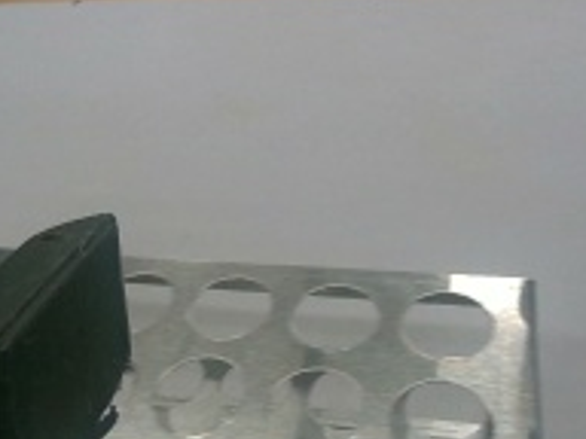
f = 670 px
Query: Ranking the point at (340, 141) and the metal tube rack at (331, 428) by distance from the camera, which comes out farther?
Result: the point at (340, 141)
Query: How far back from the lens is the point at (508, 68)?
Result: ~34.7 cm
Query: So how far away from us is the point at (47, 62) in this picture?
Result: ~41.7 cm
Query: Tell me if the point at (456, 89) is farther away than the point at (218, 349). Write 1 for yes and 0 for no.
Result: 1
